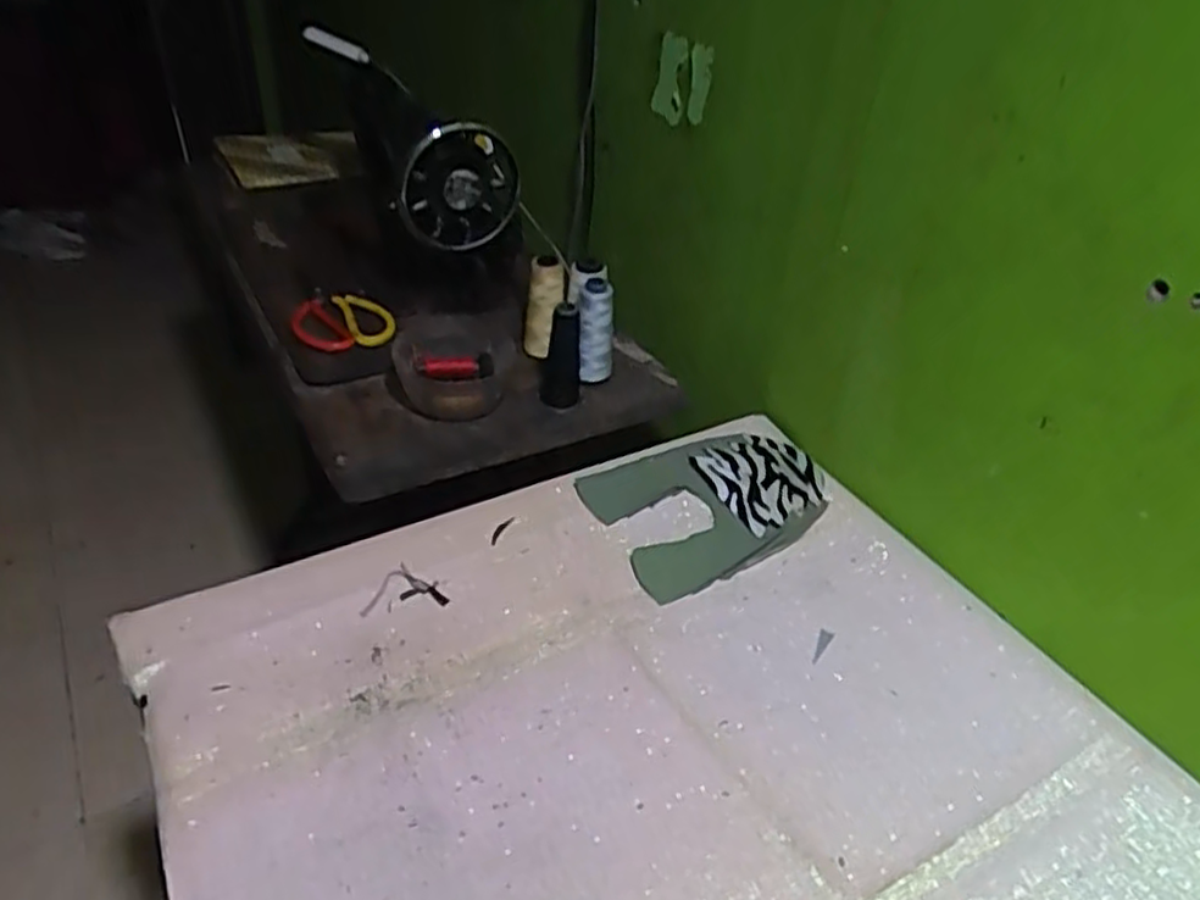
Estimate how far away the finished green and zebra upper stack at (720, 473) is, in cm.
77.7
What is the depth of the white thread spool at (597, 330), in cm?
90.7
